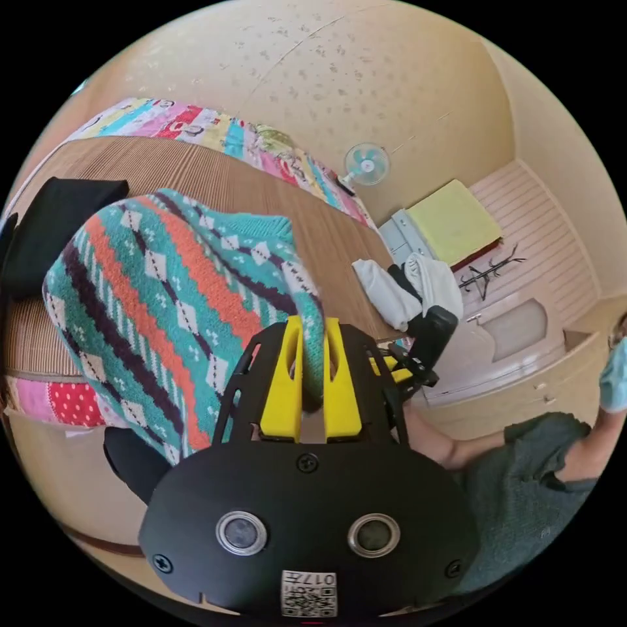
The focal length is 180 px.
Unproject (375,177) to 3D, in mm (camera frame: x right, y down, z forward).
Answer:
(593, -1424, 1451)

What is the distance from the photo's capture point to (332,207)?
3.732 feet

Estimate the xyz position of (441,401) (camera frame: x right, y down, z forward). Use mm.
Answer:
(2146, 1391, 2550)

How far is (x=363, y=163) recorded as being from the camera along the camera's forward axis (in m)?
1.342

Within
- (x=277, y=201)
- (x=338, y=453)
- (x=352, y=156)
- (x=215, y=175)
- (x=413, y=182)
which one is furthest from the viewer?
(x=413, y=182)

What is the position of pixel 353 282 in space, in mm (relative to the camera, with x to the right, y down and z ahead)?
(178, -181, 860)

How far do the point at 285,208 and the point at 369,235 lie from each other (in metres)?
0.845

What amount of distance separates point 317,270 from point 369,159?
1.524 m

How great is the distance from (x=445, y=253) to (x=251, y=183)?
2.558 m

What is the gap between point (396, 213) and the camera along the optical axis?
2378 millimetres

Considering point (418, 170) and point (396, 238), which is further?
point (396, 238)

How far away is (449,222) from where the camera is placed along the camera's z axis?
1991mm

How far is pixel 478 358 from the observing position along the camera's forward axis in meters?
2.174

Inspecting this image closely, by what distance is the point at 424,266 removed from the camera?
0.944 metres

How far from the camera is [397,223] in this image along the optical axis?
7.877ft

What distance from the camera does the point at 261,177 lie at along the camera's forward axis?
0.743 m

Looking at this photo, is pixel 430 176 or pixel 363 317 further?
pixel 430 176

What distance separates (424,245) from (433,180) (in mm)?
1039

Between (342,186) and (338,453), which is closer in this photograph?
(338,453)

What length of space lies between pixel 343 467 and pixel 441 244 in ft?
9.645

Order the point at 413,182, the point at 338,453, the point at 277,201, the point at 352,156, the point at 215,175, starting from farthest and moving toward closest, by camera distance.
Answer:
the point at 413,182
the point at 352,156
the point at 277,201
the point at 215,175
the point at 338,453

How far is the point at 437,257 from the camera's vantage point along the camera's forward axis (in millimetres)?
2172

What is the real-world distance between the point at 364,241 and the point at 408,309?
58.0cm
